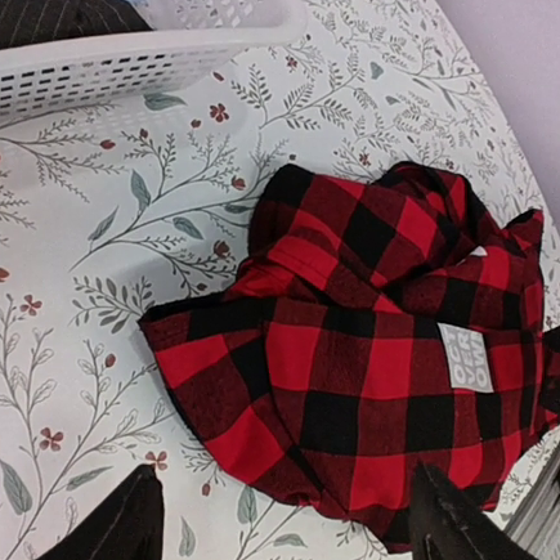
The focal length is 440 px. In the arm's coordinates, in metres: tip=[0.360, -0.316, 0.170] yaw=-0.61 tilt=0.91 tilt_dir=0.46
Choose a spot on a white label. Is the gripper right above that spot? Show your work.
White label: pixel (465, 350)
Going straight down, the gripper lands at: (135, 434)
Offset right in the image ≈ 0.227 m
Offset up in the image ≈ 0.056 m
Image right, in the arm's axes = (cos(yaw), sin(yaw)) = (cos(-0.61), sin(-0.61)) = (0.820, -0.573)
Image up, in the arm's axes = (-sin(yaw), cos(yaw)) = (0.573, 0.820)
Move = offset right × image right + offset up × image up = 0.227 × (0.820, -0.573) + 0.056 × (0.573, 0.820) = (0.218, -0.084) m
New position = tip + move = (0.360, -0.316) + (0.218, -0.084) = (0.578, -0.400) m
Length of the move = √(0.218² + (-0.084)²) = 0.234 m
Lined up (within 0.02 m)? 0.234 ≥ 0.02, so no
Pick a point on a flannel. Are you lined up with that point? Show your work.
Flannel: pixel (371, 346)
Going straight down, the gripper lands at: (135, 434)
Offset right in the image ≈ 0.124 m
Offset up in the image ≈ 0.054 m
Image right, in the arm's axes = (cos(yaw), sin(yaw)) = (cos(-0.61), sin(-0.61)) = (0.820, -0.573)
Image up, in the arm's axes = (-sin(yaw), cos(yaw)) = (0.573, 0.820)
Move = offset right × image right + offset up × image up = 0.124 × (0.820, -0.573) + 0.054 × (0.573, 0.820) = (0.133, -0.027) m
New position = tip + move = (0.360, -0.316) + (0.133, -0.027) = (0.493, -0.343) m
Length of the move = √(0.133² + (-0.027)²) = 0.136 m
Lined up (within 0.02 m)? 0.136 ≥ 0.02, so no
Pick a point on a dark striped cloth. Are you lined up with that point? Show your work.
Dark striped cloth: pixel (36, 13)
Going straight down, the gripper lands at: (135, 434)
Offset right in the image ≈ -0.103 m
Offset up in the image ≈ 0.211 m
Image right, in the arm's axes = (cos(yaw), sin(yaw)) = (cos(-0.61), sin(-0.61)) = (0.820, -0.573)
Image up, in the arm's axes = (-sin(yaw), cos(yaw)) = (0.573, 0.820)
Move = offset right × image right + offset up × image up = -0.103 × (0.820, -0.573) + 0.211 × (0.573, 0.820) = (0.036, 0.232) m
New position = tip + move = (0.360, -0.316) + (0.036, 0.232) = (0.396, -0.084) m
Length of the move = √(0.036² + 0.232²) = 0.235 m
Lined up (within 0.02 m)? 0.235 ≥ 0.02, so no
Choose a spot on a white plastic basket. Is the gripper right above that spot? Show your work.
White plastic basket: pixel (210, 9)
Going straight down, the gripper lands at: (135, 434)
Offset right in the image ≈ 0.006 m
Offset up in the image ≈ 0.283 m
Image right, in the arm's axes = (cos(yaw), sin(yaw)) = (cos(-0.61), sin(-0.61)) = (0.820, -0.573)
Image up, in the arm's axes = (-sin(yaw), cos(yaw)) = (0.573, 0.820)
Move = offset right × image right + offset up × image up = 0.006 × (0.820, -0.573) + 0.283 × (0.573, 0.820) = (0.167, 0.229) m
New position = tip + move = (0.360, -0.316) + (0.167, 0.229) = (0.527, -0.087) m
Length of the move = √(0.167² + 0.229²) = 0.283 m
Lined up (within 0.02 m)? 0.283 ≥ 0.02, so no
